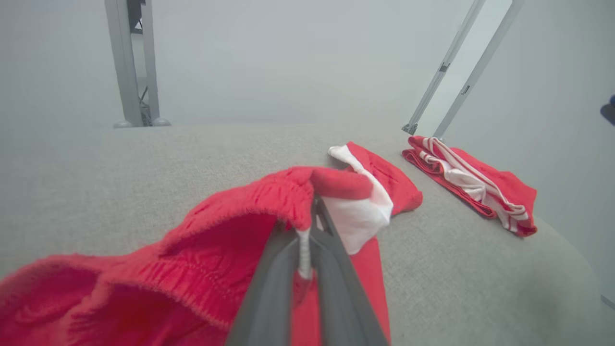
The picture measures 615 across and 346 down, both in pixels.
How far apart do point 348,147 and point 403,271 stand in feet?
0.529

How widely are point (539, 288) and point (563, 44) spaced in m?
0.780

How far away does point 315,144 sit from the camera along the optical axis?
34.2 cm

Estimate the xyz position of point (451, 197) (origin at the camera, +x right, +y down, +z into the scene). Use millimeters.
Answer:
(198, 20, 322)

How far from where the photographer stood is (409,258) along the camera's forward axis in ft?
0.683

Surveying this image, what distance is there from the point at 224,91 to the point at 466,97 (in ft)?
2.738

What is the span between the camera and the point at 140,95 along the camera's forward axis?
19.21 inches

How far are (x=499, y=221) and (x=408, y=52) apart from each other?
0.685 metres

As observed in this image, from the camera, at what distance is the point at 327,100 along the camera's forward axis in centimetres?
74.8

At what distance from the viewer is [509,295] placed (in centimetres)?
21.3

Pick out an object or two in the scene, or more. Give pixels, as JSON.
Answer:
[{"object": "garment", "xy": [216, 231]}]

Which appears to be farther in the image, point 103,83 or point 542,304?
point 103,83

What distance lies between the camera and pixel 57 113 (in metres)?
0.422

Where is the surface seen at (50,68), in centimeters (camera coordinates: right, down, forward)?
(-43.9, -19.6, 37.7)

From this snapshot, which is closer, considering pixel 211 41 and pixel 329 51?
pixel 211 41

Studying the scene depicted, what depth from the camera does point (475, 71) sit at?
80.9 cm

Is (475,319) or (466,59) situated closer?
(475,319)

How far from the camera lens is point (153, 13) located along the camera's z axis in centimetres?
41.6
